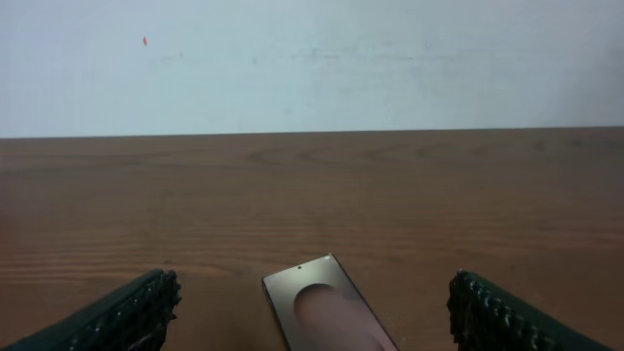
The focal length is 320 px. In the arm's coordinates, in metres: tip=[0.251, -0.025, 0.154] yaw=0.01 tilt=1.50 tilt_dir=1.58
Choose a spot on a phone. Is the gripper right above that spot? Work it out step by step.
Phone: pixel (328, 321)
Where the gripper would land: below the picture
Error right in the picture: about 0.017 m
Error up in the picture: about 0.099 m
Picture right, in the arm's axes = (cos(yaw), sin(yaw)) = (cos(0.01), sin(0.01)) = (1.000, 0.010)
Picture up, in the arm's axes = (-sin(yaw), cos(yaw)) = (-0.010, 1.000)
Move = error right * picture right + error up * picture up = 0.017 * (1.000, 0.010) + 0.099 * (-0.010, 1.000) = (0.016, 0.099) m
Goal = tip + move = (0.251, -0.025) + (0.016, 0.099) = (0.267, 0.074) m
Length of the move = sqrt(0.016^2 + 0.099^2) = 0.100 m
Lined up (within 0.02 m)? 0.100 >= 0.02, so no
